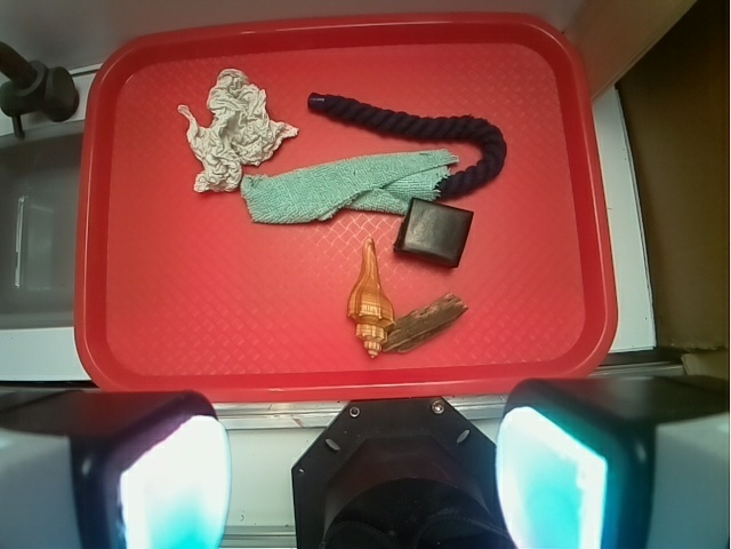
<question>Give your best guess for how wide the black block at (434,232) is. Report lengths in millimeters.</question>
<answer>About 47 millimeters across.</answer>
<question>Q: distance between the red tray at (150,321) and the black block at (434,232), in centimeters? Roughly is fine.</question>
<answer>I get 23 centimeters.</answer>
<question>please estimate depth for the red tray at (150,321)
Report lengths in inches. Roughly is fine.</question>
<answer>11 inches from the camera.</answer>
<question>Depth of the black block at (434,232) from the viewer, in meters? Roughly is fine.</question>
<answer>Around 0.27 meters.</answer>
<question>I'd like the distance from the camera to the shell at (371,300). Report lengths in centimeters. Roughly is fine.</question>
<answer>I'd say 27 centimeters.</answer>
